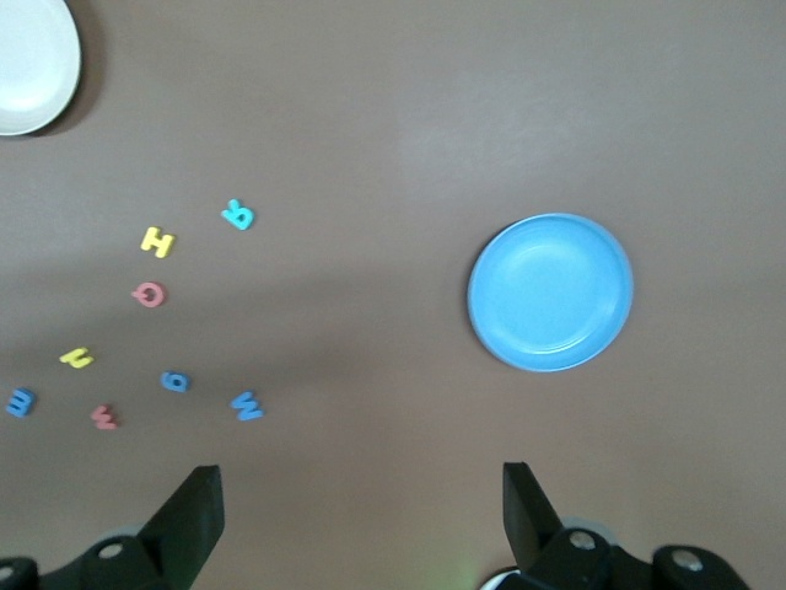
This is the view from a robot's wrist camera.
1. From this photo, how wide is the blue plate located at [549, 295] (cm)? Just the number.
20.1
